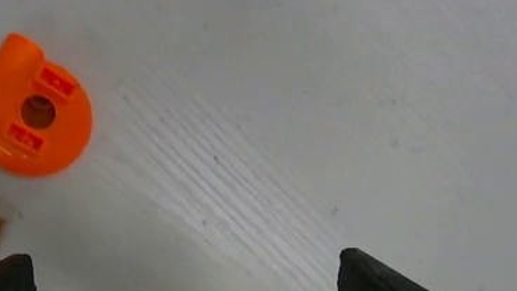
- How far should the end effector advance along its axis to be level with the round orange lego at <30, 108> (centimeters)? A rough figure will do. Tell me briefly.
- 8 centimeters more.
- From the jaws, how far left or right is the round orange lego at <30, 108> (centimeters)? A rough figure will do. Tell me briefly.
- Approximately 6 centimeters to the left.
